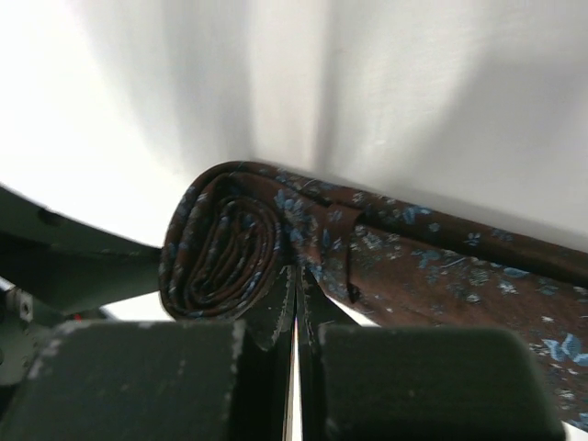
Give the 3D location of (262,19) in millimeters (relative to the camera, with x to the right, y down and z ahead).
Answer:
(-15, -94, 156)

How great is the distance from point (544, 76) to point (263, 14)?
0.370ft

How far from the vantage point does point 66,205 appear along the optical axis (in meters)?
0.392

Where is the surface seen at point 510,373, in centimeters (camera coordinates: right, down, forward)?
(1.9, 1.3, 3.2)

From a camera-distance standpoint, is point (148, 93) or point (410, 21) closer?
point (410, 21)

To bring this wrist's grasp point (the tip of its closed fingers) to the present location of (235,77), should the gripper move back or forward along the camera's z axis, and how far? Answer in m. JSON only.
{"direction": "forward", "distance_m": 0.028}

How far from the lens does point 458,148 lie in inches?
5.18

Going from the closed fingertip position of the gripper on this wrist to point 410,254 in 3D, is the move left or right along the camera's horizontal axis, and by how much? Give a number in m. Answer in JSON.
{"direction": "right", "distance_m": 0.046}

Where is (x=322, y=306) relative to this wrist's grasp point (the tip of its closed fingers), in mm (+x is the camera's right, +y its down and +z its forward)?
(8, 3, -54)

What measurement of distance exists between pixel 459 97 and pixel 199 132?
14.6 centimetres

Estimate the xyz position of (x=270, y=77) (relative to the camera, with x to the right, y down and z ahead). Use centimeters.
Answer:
(-1.3, -7.3, 16.6)

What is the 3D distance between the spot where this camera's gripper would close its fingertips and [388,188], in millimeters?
54

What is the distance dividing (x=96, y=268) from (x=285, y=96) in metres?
0.115

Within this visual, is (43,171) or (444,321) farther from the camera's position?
(43,171)

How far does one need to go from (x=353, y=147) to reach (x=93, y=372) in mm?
140

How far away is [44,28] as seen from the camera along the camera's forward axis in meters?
0.259

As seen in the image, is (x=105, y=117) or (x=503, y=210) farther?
(x=105, y=117)

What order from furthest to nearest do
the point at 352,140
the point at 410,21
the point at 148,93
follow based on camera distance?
the point at 148,93 → the point at 352,140 → the point at 410,21

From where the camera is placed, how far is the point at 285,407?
0.064m

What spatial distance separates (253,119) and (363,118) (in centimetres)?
6.3

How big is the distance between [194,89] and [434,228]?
0.149 meters

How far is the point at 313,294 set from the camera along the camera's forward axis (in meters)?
0.106

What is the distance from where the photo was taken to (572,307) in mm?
121

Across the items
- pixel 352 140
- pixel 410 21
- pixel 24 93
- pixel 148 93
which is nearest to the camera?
pixel 410 21

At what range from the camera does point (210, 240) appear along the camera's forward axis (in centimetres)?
16.4

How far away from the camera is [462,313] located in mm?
135

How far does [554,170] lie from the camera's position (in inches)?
4.65
